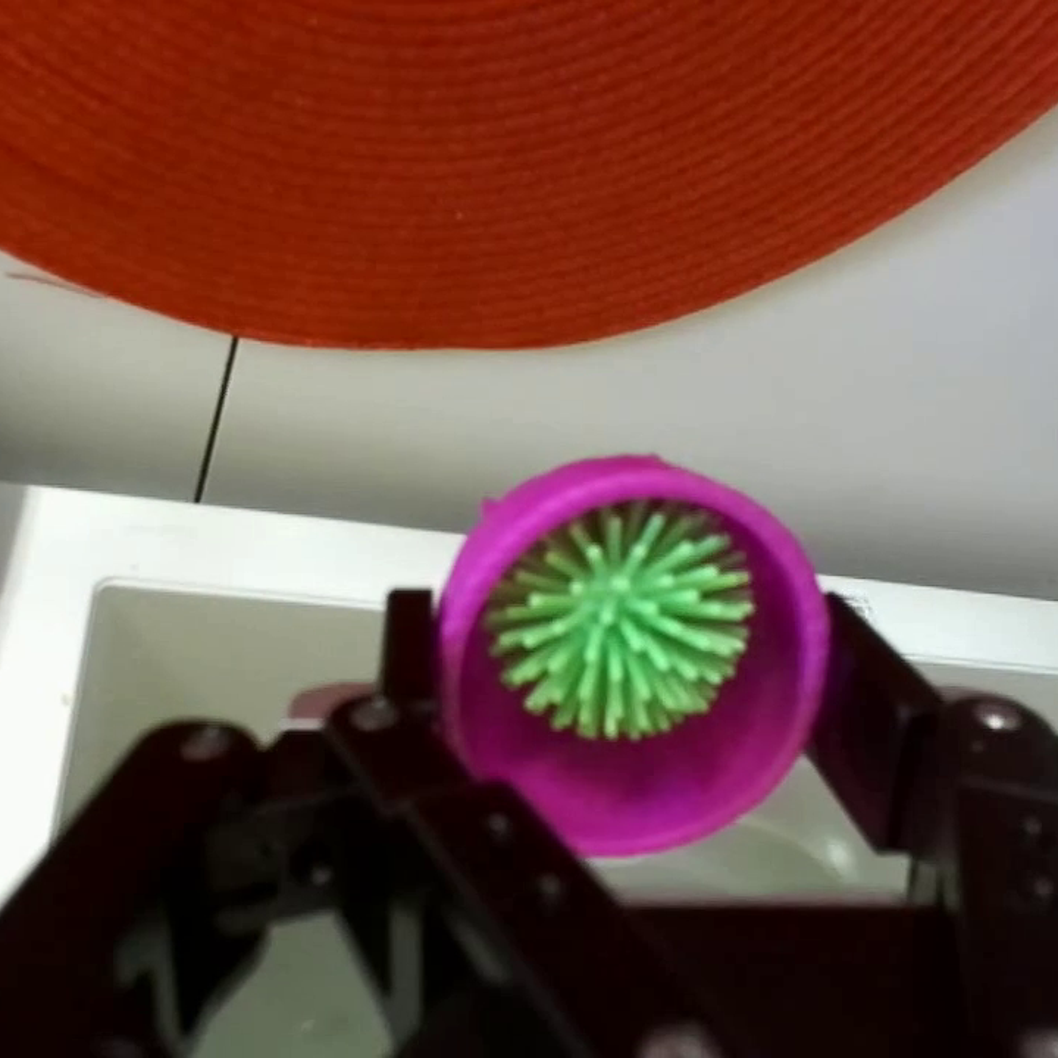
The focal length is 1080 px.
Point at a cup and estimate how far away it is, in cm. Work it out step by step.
Pixel: (641, 801)
Edges: (473, 529), (789, 772)
Size in the image = √((789 − 473)² + (772 − 529)²) = 399 px
Real size ≈ 5.8 cm
Depth = focal length × real size / size in the image = 1080 × 5.8 / 399 = 15.7 cm
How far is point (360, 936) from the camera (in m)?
0.119
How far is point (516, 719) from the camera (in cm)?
16.8
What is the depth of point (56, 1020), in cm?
8.0
